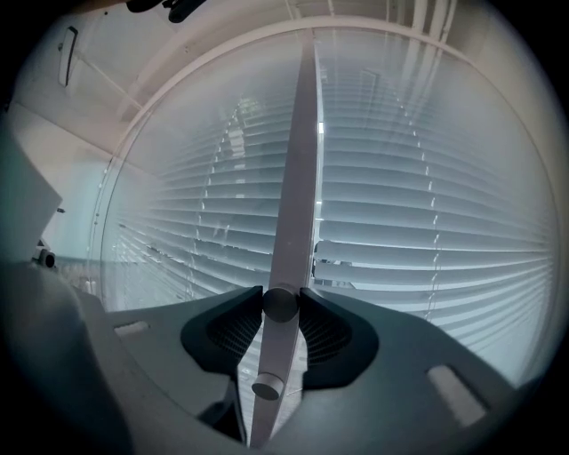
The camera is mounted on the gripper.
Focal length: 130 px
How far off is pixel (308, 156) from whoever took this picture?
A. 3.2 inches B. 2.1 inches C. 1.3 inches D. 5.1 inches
D.
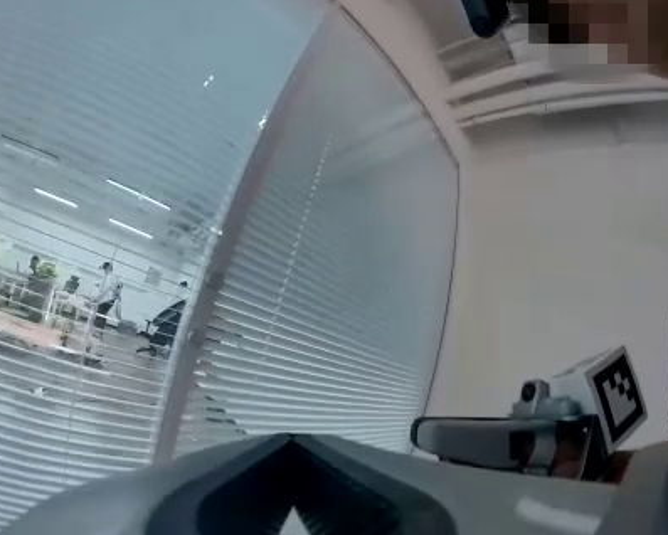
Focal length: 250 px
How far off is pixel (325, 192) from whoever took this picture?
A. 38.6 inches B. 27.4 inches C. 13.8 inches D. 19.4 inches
B.
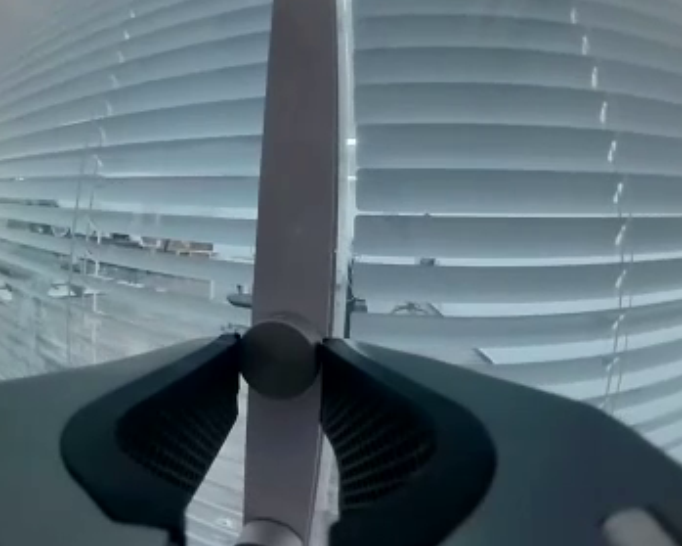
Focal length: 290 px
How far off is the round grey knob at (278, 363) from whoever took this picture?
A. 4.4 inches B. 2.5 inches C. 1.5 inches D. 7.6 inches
A.
